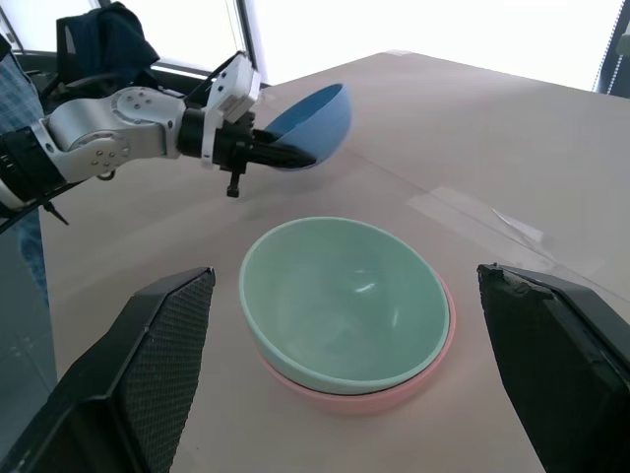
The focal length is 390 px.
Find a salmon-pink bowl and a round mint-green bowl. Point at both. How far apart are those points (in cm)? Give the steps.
Salmon-pink bowl: pixel (433, 365), depth: about 22.2 cm
Round mint-green bowl: pixel (341, 296), depth: about 29.0 cm
Difference in the image plane: about 5.6 cm
Depth difference = 29.0 - 22.2 = 6.8 cm
Distance = sqrt(difference in the image plane^2 + depth difference^2) = sqrt(5.6^2 + 6.8^2) = 8.8 cm
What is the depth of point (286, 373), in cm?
21.0
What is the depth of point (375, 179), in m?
0.47
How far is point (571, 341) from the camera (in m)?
0.07
